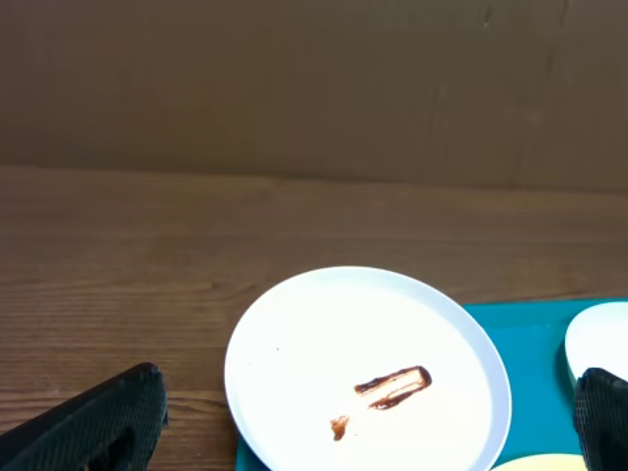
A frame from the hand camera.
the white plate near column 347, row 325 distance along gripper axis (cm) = 18.7
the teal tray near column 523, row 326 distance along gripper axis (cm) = 22.1
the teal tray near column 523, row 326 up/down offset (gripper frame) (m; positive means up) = -0.156
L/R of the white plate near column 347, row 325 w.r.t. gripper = left
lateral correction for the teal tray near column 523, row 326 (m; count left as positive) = -0.130
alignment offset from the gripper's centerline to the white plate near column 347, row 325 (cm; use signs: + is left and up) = (1.8, -12.8)
